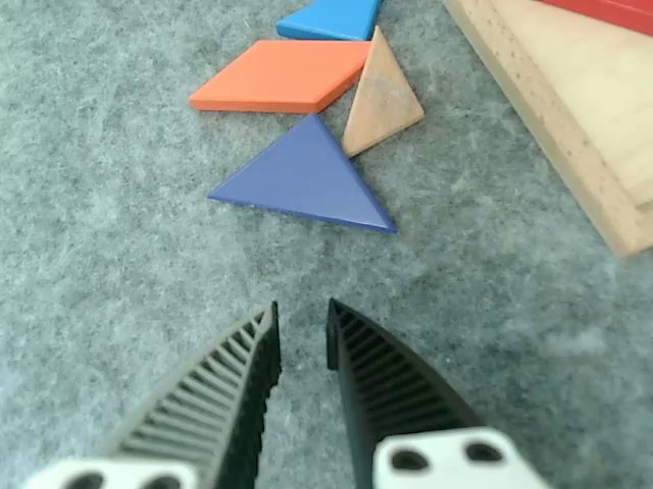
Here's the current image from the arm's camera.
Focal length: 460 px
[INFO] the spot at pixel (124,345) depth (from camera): 6.4 inches
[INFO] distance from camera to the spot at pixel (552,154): 6.0 inches
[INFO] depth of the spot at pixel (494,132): 6.3 inches
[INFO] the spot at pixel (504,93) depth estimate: 6.3 inches
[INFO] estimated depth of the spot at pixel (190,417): 3.4 inches
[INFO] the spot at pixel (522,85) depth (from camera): 6.2 inches
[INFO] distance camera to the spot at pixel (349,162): 6.0 inches
